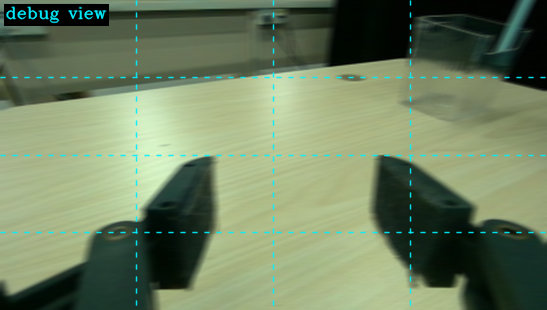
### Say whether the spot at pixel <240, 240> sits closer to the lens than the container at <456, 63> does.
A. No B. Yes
B.

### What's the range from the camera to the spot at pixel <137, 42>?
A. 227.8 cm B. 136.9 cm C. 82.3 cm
B.

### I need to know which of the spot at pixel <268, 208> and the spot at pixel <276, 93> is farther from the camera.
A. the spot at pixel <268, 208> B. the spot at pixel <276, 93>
B.

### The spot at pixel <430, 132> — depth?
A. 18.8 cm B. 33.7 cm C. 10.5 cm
B.

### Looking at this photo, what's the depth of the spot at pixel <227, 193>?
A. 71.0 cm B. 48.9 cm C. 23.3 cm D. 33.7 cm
C.

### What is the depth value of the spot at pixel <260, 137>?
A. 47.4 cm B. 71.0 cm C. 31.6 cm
C.

